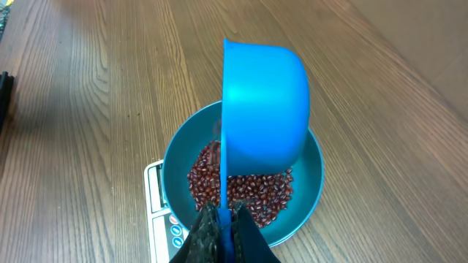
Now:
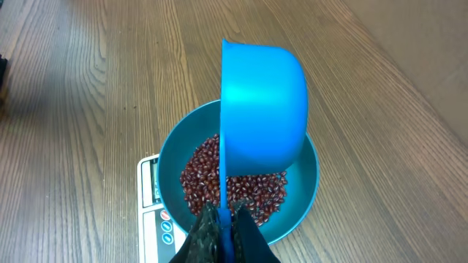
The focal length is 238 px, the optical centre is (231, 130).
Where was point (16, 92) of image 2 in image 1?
[24, 108]
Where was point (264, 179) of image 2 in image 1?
[269, 177]
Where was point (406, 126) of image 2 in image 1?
[413, 114]
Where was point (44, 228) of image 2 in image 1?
[58, 238]
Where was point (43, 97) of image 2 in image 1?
[50, 111]
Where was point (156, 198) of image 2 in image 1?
[164, 203]
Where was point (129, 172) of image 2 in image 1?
[136, 179]
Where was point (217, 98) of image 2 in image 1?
[219, 99]
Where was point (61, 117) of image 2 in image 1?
[68, 129]
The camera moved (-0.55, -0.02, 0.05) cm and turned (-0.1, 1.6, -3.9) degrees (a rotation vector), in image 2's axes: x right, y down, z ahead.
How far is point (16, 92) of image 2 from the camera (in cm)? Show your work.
Same point in image 1: (24, 108)
Lens distortion: small
Without the rotation = (24, 108) rotated by (0.1, -1.6, 3.9) degrees = (14, 92)
Parallax in x = 14 - 16 = -2 px, too small to triangulate
Depth ~ 45.5 cm
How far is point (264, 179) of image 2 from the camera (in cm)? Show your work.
Same point in image 1: (269, 177)
Lens distortion: small
Without the rotation = (269, 177) rotated by (0.1, -1.6, 3.9) degrees = (259, 179)
Parallax in x = 259 - 264 = -5 px, too small to triangulate
Depth ~ 29.1 cm
